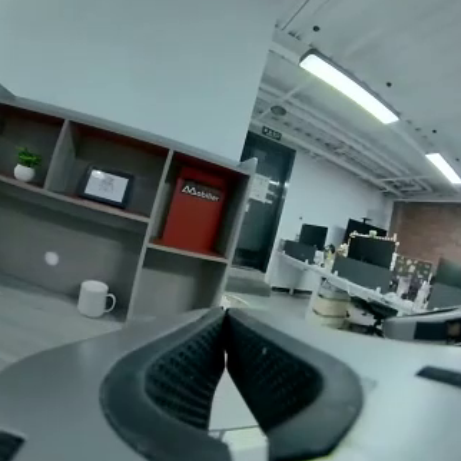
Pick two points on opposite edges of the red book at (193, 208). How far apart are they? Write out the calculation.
Physical size ≈ 18.3 cm
Endpoints: (170, 203), (223, 215)
Size in pixels = √((223 − 170)² + (215 − 203)²) = 54 px
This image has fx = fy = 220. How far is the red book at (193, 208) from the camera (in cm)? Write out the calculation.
Distance = focal length × physical size ÷ size in pixels = 220 × 18.3 ÷ 54 = 74.6 cm
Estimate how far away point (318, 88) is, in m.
2.38
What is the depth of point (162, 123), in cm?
71.8
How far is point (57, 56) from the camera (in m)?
0.59
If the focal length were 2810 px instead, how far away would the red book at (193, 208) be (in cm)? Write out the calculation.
Distance = focal length × physical size ÷ size in pixels = 2810 × 18.3 ÷ 54 = 952.3 cm
